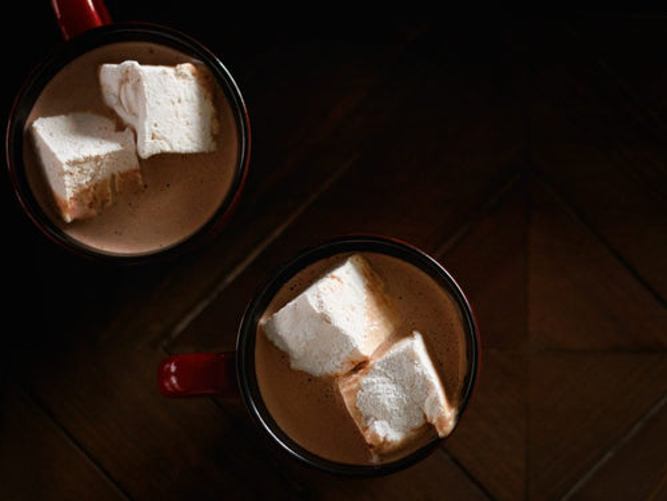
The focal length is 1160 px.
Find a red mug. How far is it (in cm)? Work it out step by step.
Pixel: (246, 364)
Opposite edges: (166, 396), (470, 307)
Size in the image = sqrt((470 - 166)**2 + (396 - 307)**2) = 317 px
True size ~ 11.6 cm
Depth = focal length * true size / size in the image = 1160 * 11.6 / 317 = 42.4 cm
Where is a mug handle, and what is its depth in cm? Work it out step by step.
Pixel: (199, 374)
Opposite edges: (158, 376), (235, 373)
Size in the image = sqrt((235 - 158)**2 + (376 - 373)**2) = 77 px
True size ~ 2.8 cm
Depth = focal length * true size / size in the image = 1160 * 2.8 / 77 = 42.2 cm
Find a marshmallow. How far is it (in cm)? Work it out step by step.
Pixel: (334, 321)
Opposite edges: (288, 354), (382, 285)
Size in the image = sqrt((382 - 288)**2 + (354 - 285)**2) = 117 px
True size ~ 4.2 cm
Depth = focal length * true size / size in the image = 1160 * 4.2 / 117 = 41.6 cm
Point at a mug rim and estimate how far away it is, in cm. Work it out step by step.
Pixel: (70, 56)
Opposite edges: (8, 171), (240, 94)
Size in the image = sqrt((240 - 8)**2 + (171 - 94)**2) = 244 px
True size ~ 9.1 cm
Depth = focal length * true size / size in the image = 1160 * 9.1 / 244 = 43.3 cm
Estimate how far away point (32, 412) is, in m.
0.480
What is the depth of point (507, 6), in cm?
48.1
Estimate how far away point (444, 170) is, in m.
0.479
